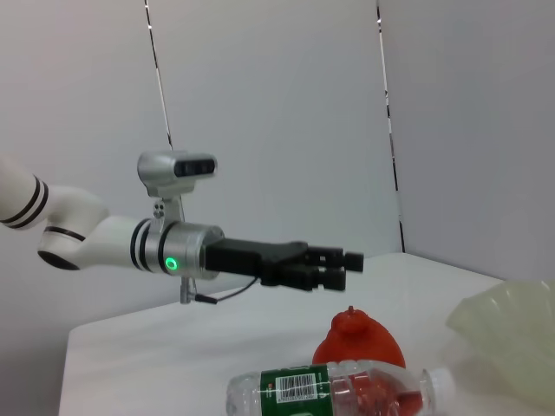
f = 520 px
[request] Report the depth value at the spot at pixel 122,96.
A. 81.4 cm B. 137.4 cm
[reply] A
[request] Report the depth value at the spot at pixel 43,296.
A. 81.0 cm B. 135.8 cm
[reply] A
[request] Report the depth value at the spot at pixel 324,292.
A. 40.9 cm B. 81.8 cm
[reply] B
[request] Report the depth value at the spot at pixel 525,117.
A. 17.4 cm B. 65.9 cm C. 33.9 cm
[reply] B
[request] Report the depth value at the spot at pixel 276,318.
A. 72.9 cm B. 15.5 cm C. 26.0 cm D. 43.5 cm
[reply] A
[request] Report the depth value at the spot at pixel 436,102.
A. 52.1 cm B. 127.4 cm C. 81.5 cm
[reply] C
